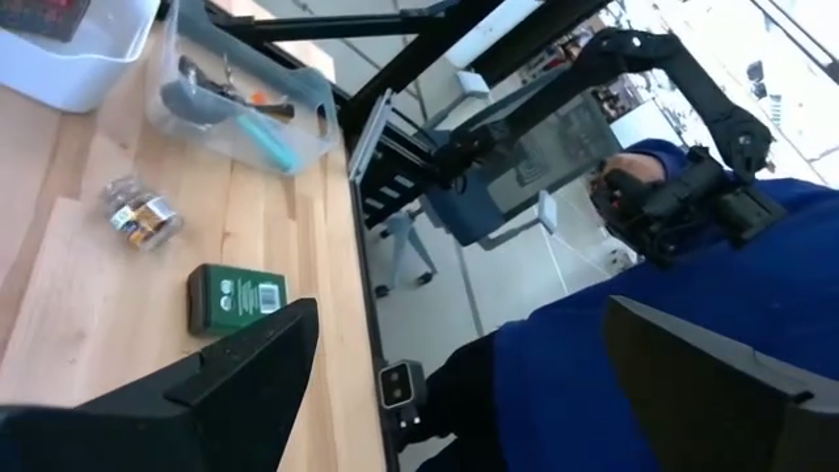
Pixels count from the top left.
Report the distance the white bin at pixel (62, 72) lies ahead of the fingertips along the gripper's heading.
Answer: roughly 25.5 cm
How far to the left or right of where the gripper is pointing is the white bin at pixel (62, 72)?
Answer: 29.2 cm to the left
vertical offset of the white bin at pixel (62, 72) from the tool axis in the gripper frame?
Answer: 6.6 cm up
Give me the depth of the small spice jar at pixel (144, 216).
Answer: roughly 35.8 cm
